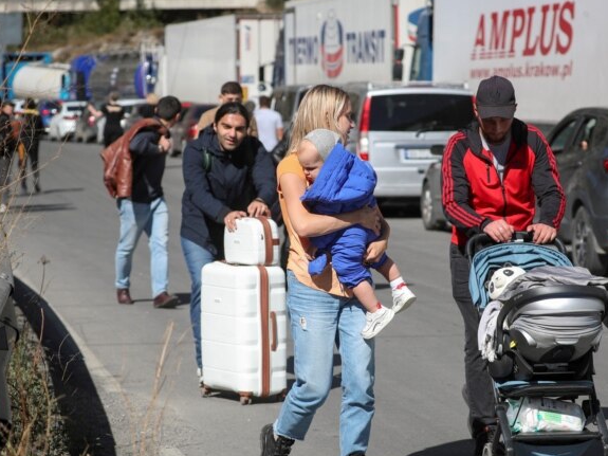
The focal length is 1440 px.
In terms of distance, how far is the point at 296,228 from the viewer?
595cm

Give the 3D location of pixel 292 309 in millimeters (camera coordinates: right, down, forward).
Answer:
(-49, 346, 6125)

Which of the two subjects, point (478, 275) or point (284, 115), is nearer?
point (478, 275)

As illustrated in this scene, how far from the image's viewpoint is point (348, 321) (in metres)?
6.04

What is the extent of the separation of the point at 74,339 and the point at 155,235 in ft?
6.48

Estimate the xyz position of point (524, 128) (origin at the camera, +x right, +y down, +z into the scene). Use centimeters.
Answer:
(100, -45, 651)

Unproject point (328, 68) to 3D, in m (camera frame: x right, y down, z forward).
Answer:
(0.53, -3.49, 31.49)

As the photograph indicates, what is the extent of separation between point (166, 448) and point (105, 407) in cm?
109

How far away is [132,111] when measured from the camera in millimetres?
46925

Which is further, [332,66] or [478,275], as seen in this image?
[332,66]

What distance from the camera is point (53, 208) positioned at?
23.9m

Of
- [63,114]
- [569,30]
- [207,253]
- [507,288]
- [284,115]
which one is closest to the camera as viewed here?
[507,288]

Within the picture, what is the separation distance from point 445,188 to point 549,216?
1.57 ft

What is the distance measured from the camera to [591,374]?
581 centimetres

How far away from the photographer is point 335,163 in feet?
19.3

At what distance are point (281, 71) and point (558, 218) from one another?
2994 centimetres

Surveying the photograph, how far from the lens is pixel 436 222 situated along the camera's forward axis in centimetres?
2001

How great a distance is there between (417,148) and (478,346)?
15565 mm

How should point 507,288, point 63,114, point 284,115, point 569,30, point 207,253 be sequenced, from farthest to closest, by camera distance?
point 63,114, point 284,115, point 569,30, point 207,253, point 507,288

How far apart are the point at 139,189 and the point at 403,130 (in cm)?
949

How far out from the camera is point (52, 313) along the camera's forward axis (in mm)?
11852

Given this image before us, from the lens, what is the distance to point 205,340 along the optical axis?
8475mm

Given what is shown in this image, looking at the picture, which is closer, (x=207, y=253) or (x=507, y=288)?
(x=507, y=288)
